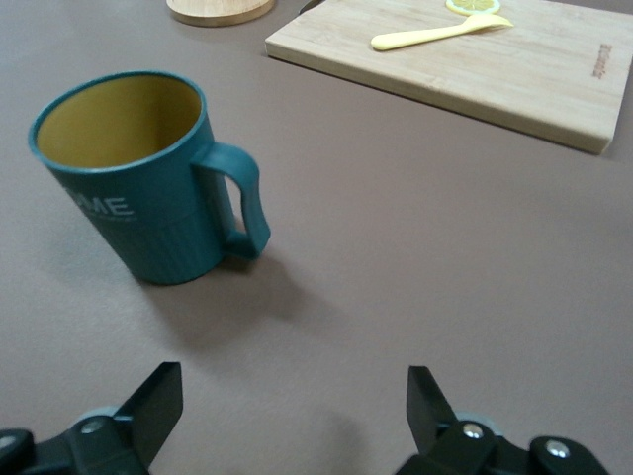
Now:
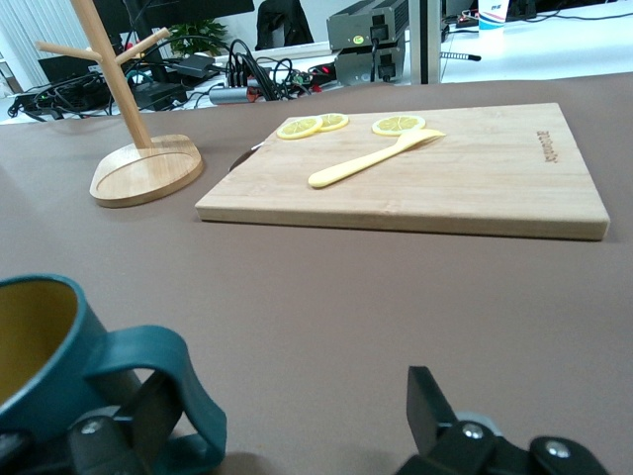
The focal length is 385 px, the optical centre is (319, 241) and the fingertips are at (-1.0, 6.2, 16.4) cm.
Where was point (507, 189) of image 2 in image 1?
[542, 92]
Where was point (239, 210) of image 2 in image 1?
[304, 54]
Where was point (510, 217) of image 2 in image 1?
[533, 116]
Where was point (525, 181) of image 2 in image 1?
[562, 89]
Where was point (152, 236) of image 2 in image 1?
[223, 59]
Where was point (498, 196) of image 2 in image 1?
[532, 96]
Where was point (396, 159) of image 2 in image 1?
[456, 40]
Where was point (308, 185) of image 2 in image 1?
[369, 45]
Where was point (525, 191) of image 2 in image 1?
[557, 98]
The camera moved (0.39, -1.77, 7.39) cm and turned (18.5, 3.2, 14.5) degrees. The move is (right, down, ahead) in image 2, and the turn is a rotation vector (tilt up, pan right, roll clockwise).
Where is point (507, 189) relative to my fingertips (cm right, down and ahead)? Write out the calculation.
Match in image 1: (542, 92)
Lens distortion: small
Corrected for the turn = (542, 92) rotated by (-18.5, -3.2, -14.5) degrees = (473, 182)
Parallax in x = 473 - 507 = -34 px
Pixels from centre = 473 - 319 = 154 px
Depth = (focal length · move right - pixels from centre · move ahead) / parallax = (385 · 0.39 - 154 · 7.39) / (-34) = (150.15 - 1138.06) / (-34) = -987.91 / (-34) = 29.1 cm
Right of the camera ≈ 14.4 cm
Down from the camera ≈ -4.0 cm
Offset = (right, down, depth) - fingertips = (14.4, -4.0, 29.1) - (-1.0, 6.2, 16.4) = (15.4, -10.2, 12.7) cm
Would closing now pinch that exact spot? no
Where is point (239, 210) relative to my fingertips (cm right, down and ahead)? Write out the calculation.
Match in image 1: (304, 54)
Lens distortion: small
Corrected for the turn = (304, 54) rotated by (-18.5, -3.2, -14.5) degrees = (257, 200)
Parallax in x = 257 - 239 = 18 px
Pixels from centre = 257 - 319 = -62 px
Depth = (focal length · move right - pixels from centre · move ahead) / parallax = (385 · 0.39 - (-62) · 7.39) / 18 = (150.15 - (-458.18)) / 18 = 608.33 / 18 = 33.8 cm
Right of the camera = (x - centre x) · depth / focal length = (239 - 319) · 33.8 / 385 = -7.0 cm
Down from the camera = (y - centre y) · depth / focal length = (210 - 241) · 33.8 / 385 = -2.7 cm
Offset = (right, down, depth) - fingertips = (-7.0, -2.7, 33.8) - (-1.0, 6.2, 16.4) = (-6.0, -8.9, 17.4) cm
Would closing now pinch that exact spot? no
